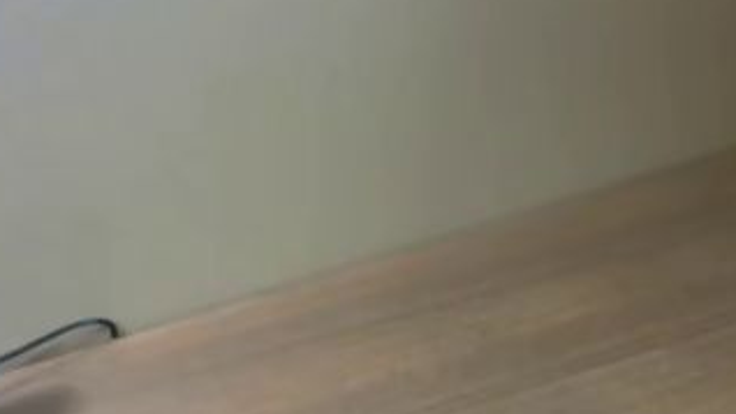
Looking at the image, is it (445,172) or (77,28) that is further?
(445,172)

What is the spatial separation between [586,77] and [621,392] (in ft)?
1.049

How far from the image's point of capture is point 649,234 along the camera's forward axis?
1.833 feet

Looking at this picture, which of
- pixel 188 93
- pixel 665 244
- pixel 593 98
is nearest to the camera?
pixel 665 244

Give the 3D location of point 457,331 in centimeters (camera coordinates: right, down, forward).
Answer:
(6.1, 8.4, 50.1)

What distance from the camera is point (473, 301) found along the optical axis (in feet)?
1.746

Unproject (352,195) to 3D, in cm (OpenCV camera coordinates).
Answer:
(-1.0, -0.9, 62.8)

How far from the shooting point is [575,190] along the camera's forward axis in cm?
66.0

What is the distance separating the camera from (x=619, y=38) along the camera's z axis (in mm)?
622

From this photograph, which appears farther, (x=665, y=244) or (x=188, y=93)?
(x=188, y=93)

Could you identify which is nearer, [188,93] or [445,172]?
[188,93]

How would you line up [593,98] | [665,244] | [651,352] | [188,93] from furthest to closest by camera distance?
[593,98] > [188,93] > [665,244] > [651,352]

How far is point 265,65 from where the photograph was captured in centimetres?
58.5

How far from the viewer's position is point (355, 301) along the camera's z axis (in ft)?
1.903

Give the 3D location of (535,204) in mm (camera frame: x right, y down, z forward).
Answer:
(151, -2, 658)

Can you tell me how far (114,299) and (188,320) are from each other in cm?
5.9

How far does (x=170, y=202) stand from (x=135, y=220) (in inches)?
1.17

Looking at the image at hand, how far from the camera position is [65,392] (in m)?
0.565

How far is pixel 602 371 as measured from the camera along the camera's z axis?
417mm

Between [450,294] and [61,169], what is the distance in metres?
0.298

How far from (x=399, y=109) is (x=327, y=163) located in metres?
0.072

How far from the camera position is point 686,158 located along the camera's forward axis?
67.0cm

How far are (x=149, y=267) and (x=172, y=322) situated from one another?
48 mm
